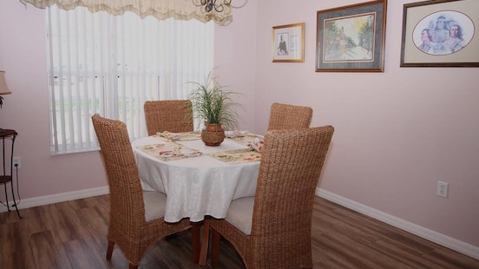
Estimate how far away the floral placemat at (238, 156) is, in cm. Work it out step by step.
Edge pixels: (209, 156), (261, 154)
Actual size ≈ 33.4 cm
Size in pixels = sqrt((261 - 209)^2 + (156 - 154)^2) = 52 px
Focal length ≈ 350 px
Distance from the camera = focal length * actual size / size in pixels = 350 * 33.4 / 52 = 224.8 cm
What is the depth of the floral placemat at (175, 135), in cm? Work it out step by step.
Edge pixels: (156, 135), (200, 136)
Actual size ≈ 36.9 cm
Size in pixels = sqrt((200 - 156)^2 + (136 - 135)^2) = 44 px
Distance from the camera = focal length * actual size / size in pixels = 350 * 36.9 / 44 = 293.5 cm
